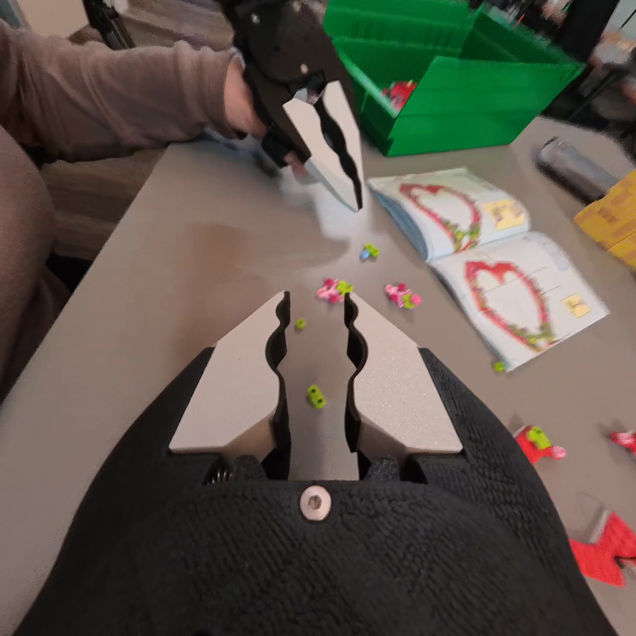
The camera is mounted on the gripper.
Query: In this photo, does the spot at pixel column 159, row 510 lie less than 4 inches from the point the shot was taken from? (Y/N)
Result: Y
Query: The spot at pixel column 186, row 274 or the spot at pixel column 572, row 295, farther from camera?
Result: My answer is the spot at pixel column 572, row 295.
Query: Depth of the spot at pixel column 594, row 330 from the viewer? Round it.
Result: Close to 11 inches.
